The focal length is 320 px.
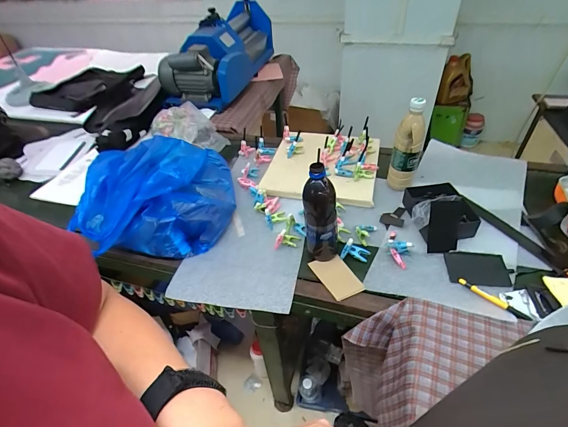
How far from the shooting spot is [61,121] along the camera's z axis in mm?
1291

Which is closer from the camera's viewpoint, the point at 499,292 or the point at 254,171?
the point at 499,292

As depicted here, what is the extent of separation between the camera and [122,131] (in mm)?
1041

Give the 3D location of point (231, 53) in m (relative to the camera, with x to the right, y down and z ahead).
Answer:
(-0.192, -0.580, 1.172)

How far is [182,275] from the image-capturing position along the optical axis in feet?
2.207

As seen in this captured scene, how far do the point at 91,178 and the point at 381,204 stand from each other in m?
0.648

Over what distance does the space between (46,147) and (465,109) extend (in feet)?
7.824

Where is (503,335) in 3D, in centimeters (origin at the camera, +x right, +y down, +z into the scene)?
(34.9, 19.3, 51.4)

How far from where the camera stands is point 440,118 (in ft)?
7.448

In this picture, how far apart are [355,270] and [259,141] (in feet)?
1.671

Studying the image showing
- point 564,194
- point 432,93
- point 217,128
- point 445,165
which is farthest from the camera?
point 432,93

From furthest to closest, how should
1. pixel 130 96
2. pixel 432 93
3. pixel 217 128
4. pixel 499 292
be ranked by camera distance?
pixel 432 93, pixel 130 96, pixel 217 128, pixel 499 292

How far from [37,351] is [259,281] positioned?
50.3 centimetres

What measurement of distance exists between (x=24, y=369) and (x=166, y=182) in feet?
1.960

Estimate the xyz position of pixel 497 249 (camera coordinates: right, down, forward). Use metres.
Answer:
(0.442, 0.075, 0.671)

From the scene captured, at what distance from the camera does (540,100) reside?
1.366 metres

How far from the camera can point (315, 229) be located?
634 millimetres

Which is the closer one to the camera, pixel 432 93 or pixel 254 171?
pixel 254 171

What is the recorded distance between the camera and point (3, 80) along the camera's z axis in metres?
1.439

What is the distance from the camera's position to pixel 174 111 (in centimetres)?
109.3

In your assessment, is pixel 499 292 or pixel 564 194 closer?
pixel 499 292

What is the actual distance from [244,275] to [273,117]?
5.580 ft

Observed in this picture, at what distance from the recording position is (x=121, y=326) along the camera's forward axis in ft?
0.867
